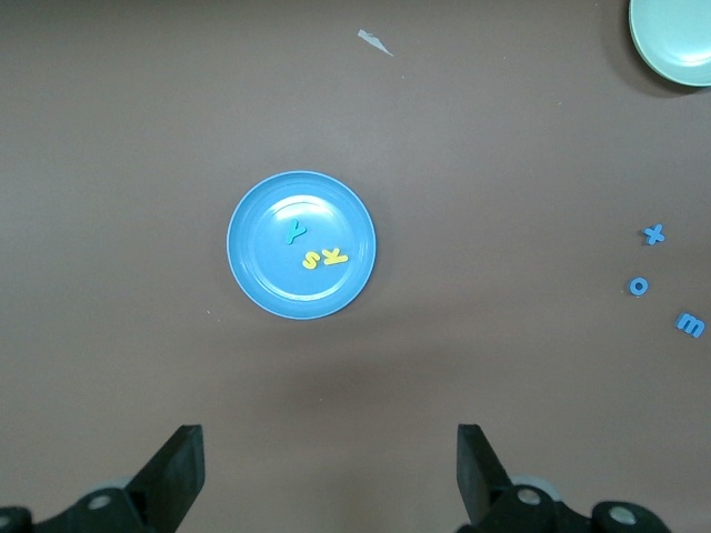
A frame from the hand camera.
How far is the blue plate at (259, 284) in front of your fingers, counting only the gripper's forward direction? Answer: About 42.6 centimeters.
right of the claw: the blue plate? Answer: No.
